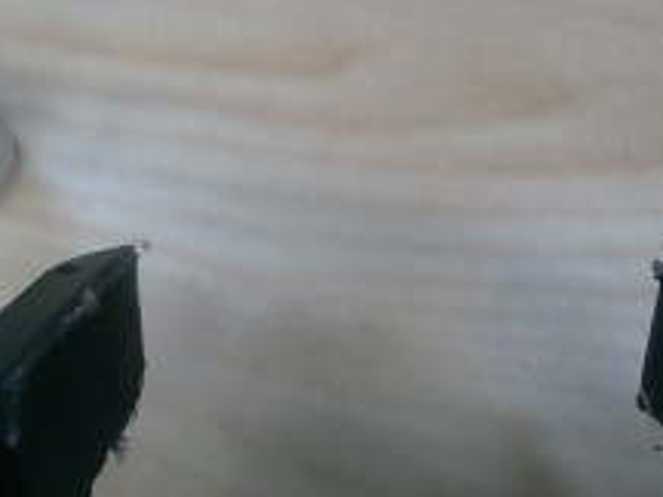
1. Checking: how far is the point at (590, 145) from my camera right now? Give it in cm.
The point at (590, 145) sits 15.1 centimeters from the camera.
2. How far into the scene is the point at (108, 32), counting from the camera? Give it in cm.
Seen from the camera, the point at (108, 32) lies at a depth of 16.5 centimeters.
3. What's the camera's distance to the point at (41, 78)? Give it in cm.
The distance between the lens and the point at (41, 78) is 15.8 centimeters.
4. How far away from the viewer does the point at (609, 10) sit? Give it in cm.
From where the picture was taken, the point at (609, 10) is about 17.0 centimeters away.
